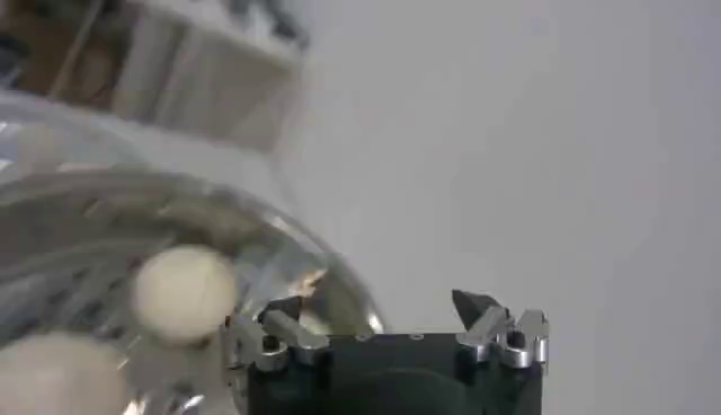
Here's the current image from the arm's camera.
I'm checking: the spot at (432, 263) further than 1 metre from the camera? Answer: No
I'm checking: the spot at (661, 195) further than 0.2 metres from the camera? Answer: Yes
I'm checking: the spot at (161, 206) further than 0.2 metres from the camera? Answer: Yes
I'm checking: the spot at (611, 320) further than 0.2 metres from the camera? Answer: Yes
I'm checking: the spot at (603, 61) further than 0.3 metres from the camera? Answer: Yes
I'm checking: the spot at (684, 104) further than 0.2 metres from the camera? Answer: Yes
